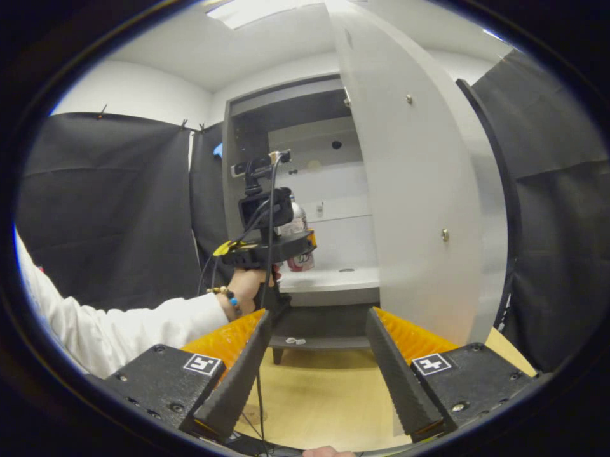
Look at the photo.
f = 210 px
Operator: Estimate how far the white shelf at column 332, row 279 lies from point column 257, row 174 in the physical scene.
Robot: Approx. 31.4 cm
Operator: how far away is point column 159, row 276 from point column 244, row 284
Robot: Approx. 82.3 cm
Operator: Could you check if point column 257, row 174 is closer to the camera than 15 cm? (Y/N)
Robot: N
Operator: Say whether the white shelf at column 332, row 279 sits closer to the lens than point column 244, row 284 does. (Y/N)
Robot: N
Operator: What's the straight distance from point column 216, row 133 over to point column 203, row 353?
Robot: Approx. 132.7 cm
